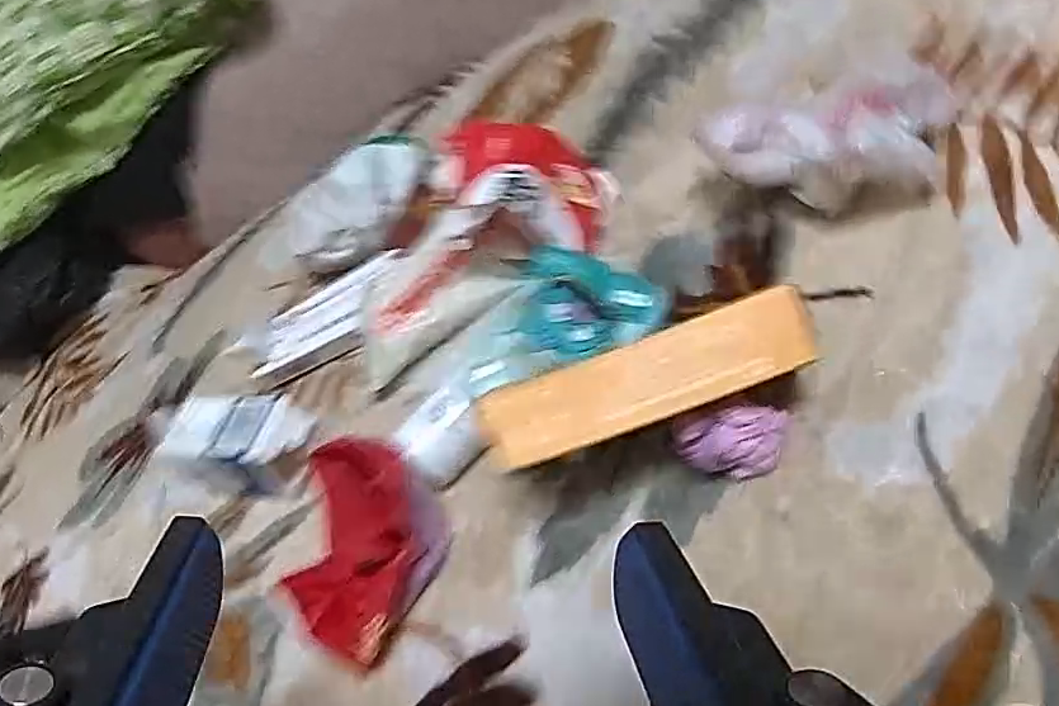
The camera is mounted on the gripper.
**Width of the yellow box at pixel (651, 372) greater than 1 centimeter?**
Yes.

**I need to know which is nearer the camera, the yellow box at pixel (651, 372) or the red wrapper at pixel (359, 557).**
The yellow box, by the look of it.

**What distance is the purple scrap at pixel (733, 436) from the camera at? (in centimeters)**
Depth: 21.8 centimeters.

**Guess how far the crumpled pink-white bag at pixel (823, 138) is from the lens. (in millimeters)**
It's roughly 241 millimeters from the lens.

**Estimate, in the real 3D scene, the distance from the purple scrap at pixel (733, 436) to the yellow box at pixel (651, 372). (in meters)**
Straight line: 0.035 meters.

